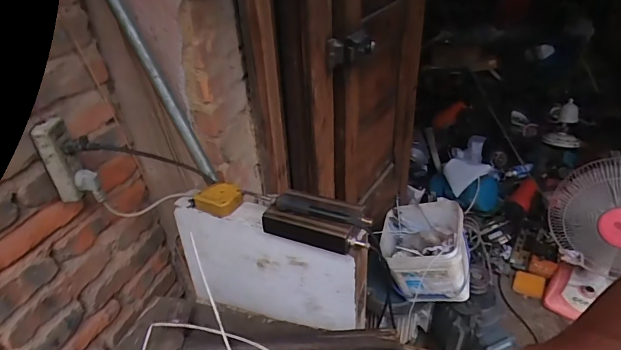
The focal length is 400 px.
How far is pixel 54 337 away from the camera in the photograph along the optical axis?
714 mm

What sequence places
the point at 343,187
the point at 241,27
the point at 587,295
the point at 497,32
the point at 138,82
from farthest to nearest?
the point at 497,32
the point at 587,295
the point at 343,187
the point at 241,27
the point at 138,82

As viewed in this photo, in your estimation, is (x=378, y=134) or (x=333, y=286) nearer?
(x=333, y=286)

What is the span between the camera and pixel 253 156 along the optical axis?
38.29 inches

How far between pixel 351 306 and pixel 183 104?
483 millimetres

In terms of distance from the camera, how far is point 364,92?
3.526 feet

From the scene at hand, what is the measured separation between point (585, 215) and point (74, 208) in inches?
53.83

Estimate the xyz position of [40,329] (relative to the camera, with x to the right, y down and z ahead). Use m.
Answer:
(-0.468, 0.266, 0.692)

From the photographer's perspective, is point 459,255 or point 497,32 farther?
point 497,32

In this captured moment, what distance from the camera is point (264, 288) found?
75.1cm

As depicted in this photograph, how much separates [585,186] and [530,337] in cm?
57.5

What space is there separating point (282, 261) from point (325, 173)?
43.4 cm

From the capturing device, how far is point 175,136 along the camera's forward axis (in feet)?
2.676

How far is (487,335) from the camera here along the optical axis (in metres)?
1.150

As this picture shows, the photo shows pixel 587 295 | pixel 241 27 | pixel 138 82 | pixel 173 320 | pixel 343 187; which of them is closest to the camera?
pixel 173 320

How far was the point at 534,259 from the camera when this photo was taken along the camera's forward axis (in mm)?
1561

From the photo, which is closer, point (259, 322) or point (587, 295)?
point (259, 322)

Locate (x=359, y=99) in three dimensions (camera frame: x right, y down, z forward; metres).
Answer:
(0.130, -0.199, 1.062)

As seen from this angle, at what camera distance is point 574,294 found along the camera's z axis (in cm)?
140.1

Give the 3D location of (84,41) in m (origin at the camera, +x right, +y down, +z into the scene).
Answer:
(-0.400, -0.236, 0.708)

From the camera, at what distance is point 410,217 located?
122.1 centimetres

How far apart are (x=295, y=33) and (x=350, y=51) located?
0.511 feet

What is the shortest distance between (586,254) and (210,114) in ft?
4.129
